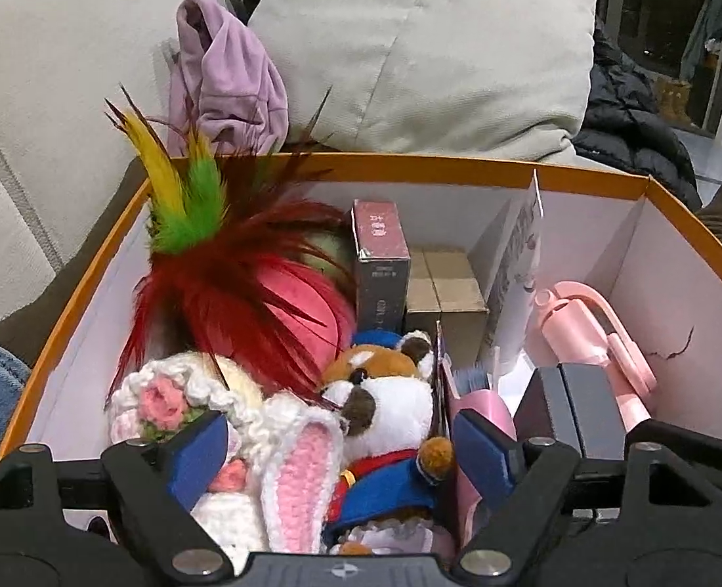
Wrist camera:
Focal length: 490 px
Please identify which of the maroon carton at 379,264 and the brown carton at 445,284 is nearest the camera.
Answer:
maroon carton
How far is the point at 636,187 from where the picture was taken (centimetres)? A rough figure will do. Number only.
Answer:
26
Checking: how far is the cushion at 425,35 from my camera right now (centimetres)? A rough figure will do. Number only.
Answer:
49
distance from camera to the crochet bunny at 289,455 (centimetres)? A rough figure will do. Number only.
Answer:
16
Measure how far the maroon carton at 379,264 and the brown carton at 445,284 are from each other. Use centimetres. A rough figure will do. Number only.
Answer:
5
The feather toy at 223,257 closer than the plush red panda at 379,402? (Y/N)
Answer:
N
